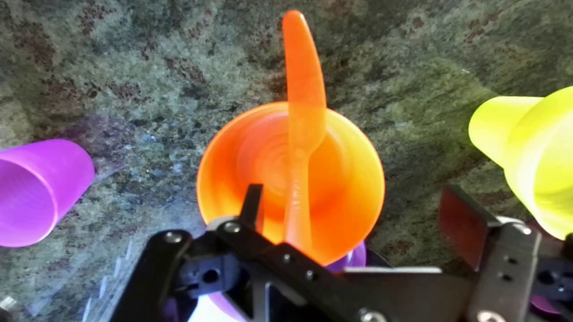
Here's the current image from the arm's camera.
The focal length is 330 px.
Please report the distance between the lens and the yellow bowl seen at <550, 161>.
About 26.6 cm
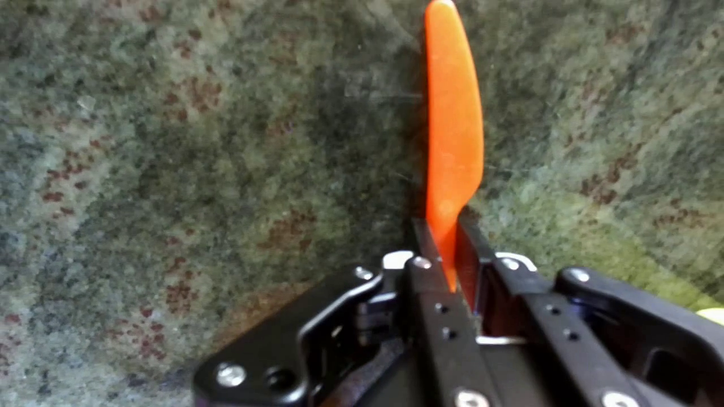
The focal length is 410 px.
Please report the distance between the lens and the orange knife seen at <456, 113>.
About 15.5 cm
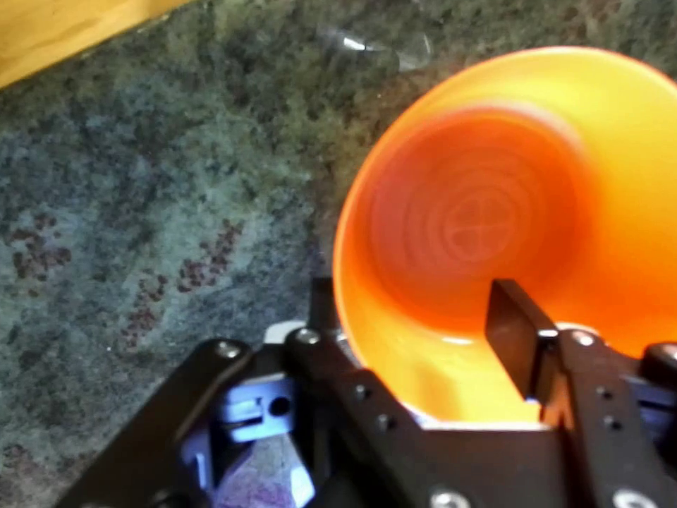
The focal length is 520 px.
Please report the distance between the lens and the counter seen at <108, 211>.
About 18.1 cm
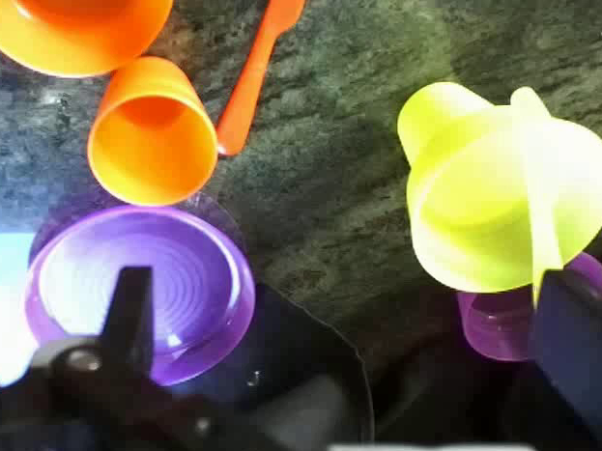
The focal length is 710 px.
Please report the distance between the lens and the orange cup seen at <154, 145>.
About 46.0 cm
